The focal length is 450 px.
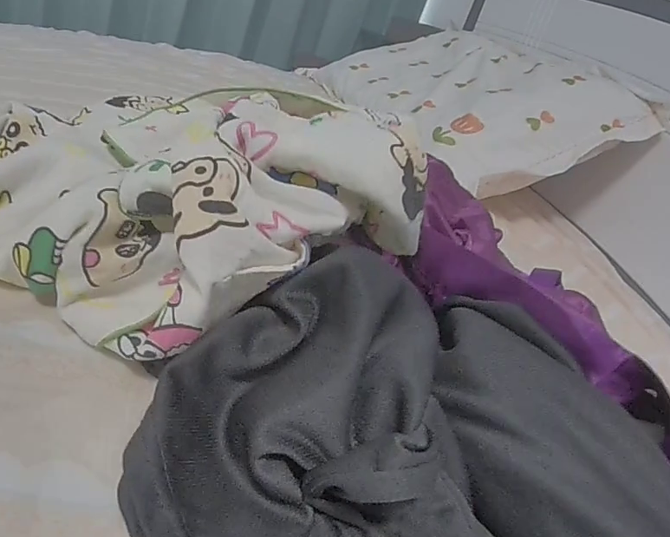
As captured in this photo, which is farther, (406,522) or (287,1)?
(287,1)

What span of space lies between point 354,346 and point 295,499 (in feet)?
0.199

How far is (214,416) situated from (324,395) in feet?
0.135

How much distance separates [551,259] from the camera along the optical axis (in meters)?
0.652

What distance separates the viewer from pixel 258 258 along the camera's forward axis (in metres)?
0.175

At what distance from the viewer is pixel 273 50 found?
1429 mm

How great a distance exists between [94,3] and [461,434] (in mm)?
1462

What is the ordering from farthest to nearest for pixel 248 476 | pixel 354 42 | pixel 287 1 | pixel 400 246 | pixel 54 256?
pixel 354 42 → pixel 287 1 → pixel 400 246 → pixel 54 256 → pixel 248 476

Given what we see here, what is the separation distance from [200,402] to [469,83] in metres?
0.837

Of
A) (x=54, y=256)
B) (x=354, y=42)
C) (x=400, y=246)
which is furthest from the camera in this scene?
(x=354, y=42)

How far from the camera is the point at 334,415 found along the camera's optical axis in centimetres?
15.8

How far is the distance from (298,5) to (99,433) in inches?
59.73

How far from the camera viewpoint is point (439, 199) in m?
0.317

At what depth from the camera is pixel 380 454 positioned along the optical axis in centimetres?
14.8

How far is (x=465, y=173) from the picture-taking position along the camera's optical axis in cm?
65.5

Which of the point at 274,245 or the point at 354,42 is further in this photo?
the point at 354,42

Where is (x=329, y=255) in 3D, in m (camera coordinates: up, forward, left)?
(0.005, 0.195, 0.002)

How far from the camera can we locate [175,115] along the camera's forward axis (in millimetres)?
268

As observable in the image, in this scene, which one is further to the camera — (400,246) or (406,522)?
(400,246)

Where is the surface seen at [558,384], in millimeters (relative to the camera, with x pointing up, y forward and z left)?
(-50, 211, -107)

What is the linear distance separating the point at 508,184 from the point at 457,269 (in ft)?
1.551

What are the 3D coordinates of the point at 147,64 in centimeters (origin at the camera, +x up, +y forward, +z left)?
(37.6, 73.3, 30.7)

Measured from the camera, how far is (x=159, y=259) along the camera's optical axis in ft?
0.607
